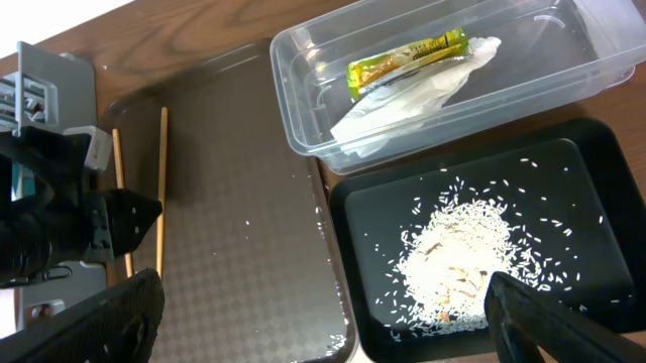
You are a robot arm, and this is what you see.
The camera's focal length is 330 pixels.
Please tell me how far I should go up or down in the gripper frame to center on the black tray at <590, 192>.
down 7.3 cm
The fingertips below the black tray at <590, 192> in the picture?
yes
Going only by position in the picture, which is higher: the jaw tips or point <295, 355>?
the jaw tips
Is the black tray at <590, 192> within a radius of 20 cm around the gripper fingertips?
no
